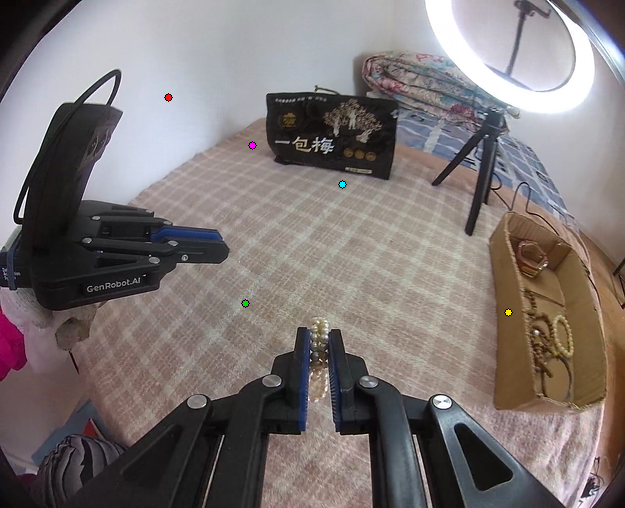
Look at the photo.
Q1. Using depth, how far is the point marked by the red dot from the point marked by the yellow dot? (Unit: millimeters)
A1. Approximately 679 millimeters

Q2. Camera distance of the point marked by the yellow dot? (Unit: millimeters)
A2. Approximately 190 millimeters

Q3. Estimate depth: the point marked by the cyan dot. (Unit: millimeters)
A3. Approximately 379 millimeters

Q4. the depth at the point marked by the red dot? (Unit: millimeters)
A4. Approximately 340 millimeters

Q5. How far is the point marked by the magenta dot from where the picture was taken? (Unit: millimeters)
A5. Approximately 503 millimeters

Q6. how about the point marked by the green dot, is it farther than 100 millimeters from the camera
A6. Yes

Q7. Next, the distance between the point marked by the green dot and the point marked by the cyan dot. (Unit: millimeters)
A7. Approximately 253 millimeters

